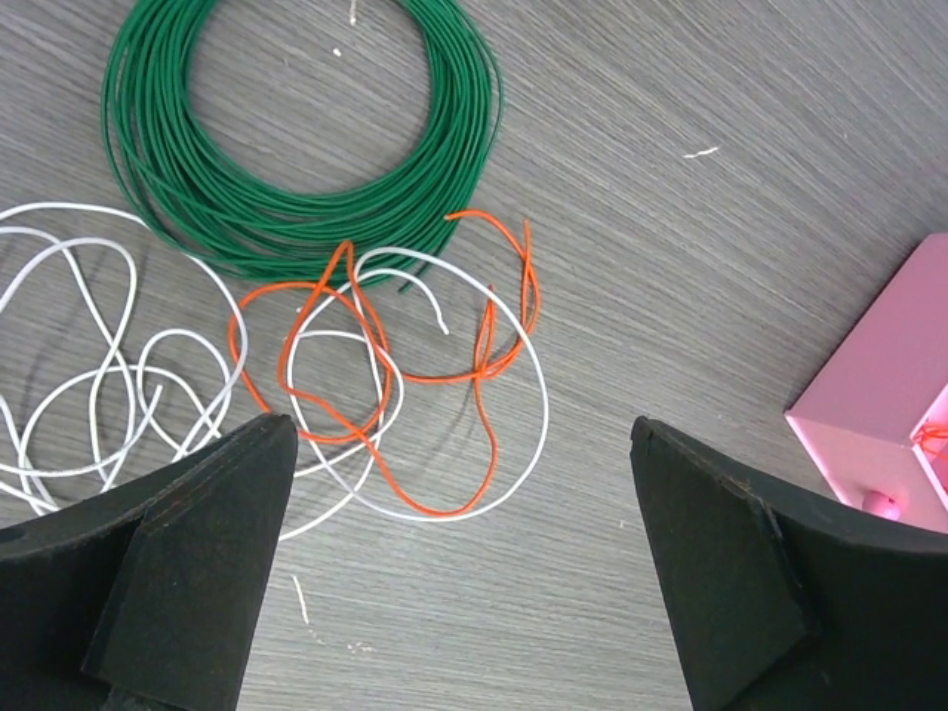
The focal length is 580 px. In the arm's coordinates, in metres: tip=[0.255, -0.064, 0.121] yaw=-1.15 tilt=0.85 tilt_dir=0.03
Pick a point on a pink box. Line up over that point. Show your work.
Pink box: pixel (856, 418)
Going straight down, the gripper lands at: (362, 377)
Offset right in the picture ~ 0.263 m
Offset up in the picture ~ -0.032 m
Picture right, in the arm's axes = (cos(yaw), sin(yaw)) = (cos(-1.15), sin(-1.15)) = (0.408, -0.913)
Picture up, in the arm's axes = (-sin(yaw), cos(yaw)) = (0.913, 0.408)
Move = offset right * picture right + offset up * picture up = 0.263 * (0.408, -0.913) + (-0.032) * (0.913, 0.408) = (0.078, -0.253) m
Target = tip + move = (0.255, -0.064) + (0.078, -0.253) = (0.333, -0.317) m
Distance to move = sqrt(0.078**2 + (-0.253)**2) = 0.265 m
Lined up before moving (within 0.02 m)? 0.265 >= 0.02, so no
